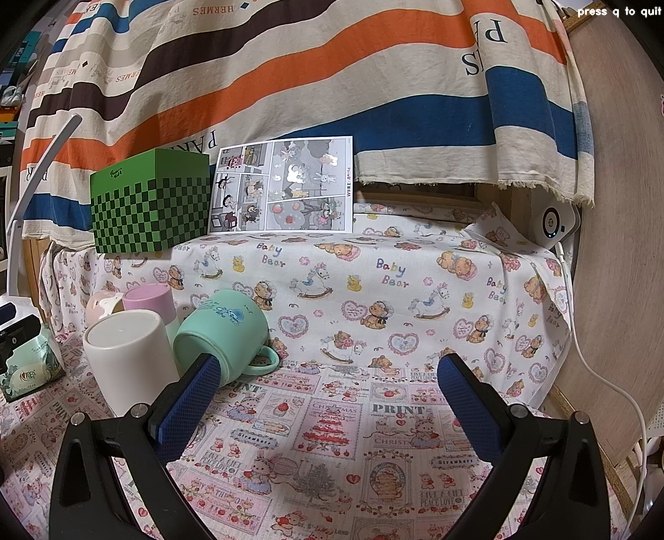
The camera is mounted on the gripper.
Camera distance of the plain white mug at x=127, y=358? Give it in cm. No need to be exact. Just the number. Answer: 12
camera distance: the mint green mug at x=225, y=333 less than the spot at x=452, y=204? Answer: Yes
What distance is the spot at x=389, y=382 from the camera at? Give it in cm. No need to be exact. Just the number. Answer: 27
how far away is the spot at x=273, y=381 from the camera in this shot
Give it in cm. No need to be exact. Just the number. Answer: 27
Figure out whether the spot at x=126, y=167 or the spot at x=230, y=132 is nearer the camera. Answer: spot at x=126, y=167
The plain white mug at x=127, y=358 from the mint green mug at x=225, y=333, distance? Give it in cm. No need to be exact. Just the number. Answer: 12
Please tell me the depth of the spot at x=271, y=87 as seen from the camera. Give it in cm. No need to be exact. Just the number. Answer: 34
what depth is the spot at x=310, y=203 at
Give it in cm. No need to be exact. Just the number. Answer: 37
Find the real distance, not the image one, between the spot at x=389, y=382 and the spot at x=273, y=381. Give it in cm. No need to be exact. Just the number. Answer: 13
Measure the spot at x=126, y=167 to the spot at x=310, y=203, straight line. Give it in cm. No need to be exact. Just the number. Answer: 27
